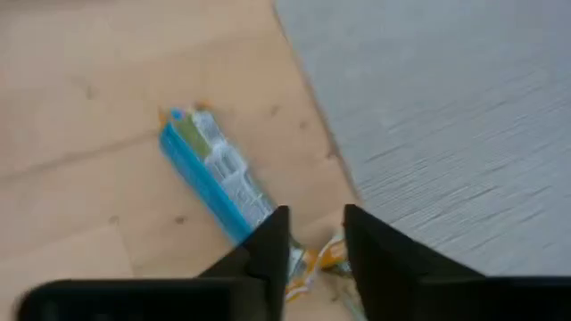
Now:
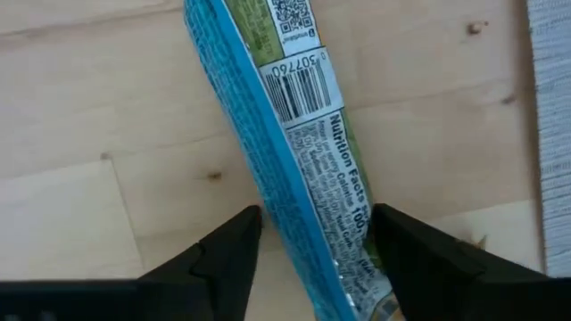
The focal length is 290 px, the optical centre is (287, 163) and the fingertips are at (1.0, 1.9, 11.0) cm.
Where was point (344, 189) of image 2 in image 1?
[259, 207]
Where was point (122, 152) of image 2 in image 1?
[123, 215]
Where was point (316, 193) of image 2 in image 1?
[245, 212]
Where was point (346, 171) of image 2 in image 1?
[257, 198]
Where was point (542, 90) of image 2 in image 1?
[342, 148]
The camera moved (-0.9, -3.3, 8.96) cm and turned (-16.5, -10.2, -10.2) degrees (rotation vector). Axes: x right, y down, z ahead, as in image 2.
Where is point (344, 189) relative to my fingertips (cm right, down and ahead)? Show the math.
In image 1: (259, 207)
Lens distortion: small
With the camera's turn undone = (259, 207) rotated by (16.5, 10.2, 10.2) degrees = (311, 122)
Shift in y = 122 - 189 = -67 px
Pixels from centre = 122 - 163 = -41 px
Depth = (focal length × move down - pixels from centre × move ahead) / shift = (290 × (-3.3) - (-41) × 8.96) / (-67) = (-957 - (-367.36)) / (-67) = -589.64 / (-67) = 8.8 cm
Right of the camera = (x - centre x) × depth / focal length = (344 - 287) × 8.8 / 290 = 1.7 cm
Down from the camera = (y - centre y) × depth / focal length = (189 - 163) × 8.8 / 290 = 0.8 cm
From the fingertips = (right, down, depth) - fingertips = (1.7, 0.8, 8.8) - (1.0, 1.9, 11.0) = (0.7, -1.1, -2.2) cm
Would the fingertips close on that exact spot? maybe
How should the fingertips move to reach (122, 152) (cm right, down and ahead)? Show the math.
In image 1: (123, 215)
Lens distortion: small
With the camera's turn undone = (123, 215) rotated by (16.5, 10.2, 10.2) degrees = (186, 107)
Shift in x = 186 - 122 = 64 px
Pixels from centre = 186 - 287 = -101 px
Depth = (focal length × move right - pixels from centre × move ahead) / shift = (290 × (-0.9) - (-101) × 8.96) / 64 = (-261 - (-904.96)) / 64 = 643.96 / 64 = 10.1 cm
Right of the camera = (x - centre x) × depth / focal length = (122 - 287) × 10.1 / 290 = -5.7 cm
Down from the camera = (y - centre y) × depth / focal length = (152 - 163) × 10.1 / 290 = -0.4 cm
From the fingertips = (right, down, depth) - fingertips = (-5.7, -0.4, 10.1) - (1.0, 1.9, 11.0) = (-6.7, -2.3, -0.9) cm
Would the fingertips close on that exact spot? no
